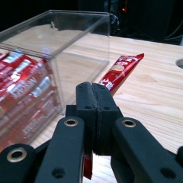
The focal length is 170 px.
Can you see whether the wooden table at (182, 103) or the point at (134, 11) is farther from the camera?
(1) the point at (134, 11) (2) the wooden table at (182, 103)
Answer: 1
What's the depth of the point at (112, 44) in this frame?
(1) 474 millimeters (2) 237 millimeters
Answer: 1
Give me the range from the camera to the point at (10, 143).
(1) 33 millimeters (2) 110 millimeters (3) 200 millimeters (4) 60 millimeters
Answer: 3
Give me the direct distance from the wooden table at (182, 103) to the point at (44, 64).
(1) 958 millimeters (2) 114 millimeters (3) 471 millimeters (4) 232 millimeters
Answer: 4
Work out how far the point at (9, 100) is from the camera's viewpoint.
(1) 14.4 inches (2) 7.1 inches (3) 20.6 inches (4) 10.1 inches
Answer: 2
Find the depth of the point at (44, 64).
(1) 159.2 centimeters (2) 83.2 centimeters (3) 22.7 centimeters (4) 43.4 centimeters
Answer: 3
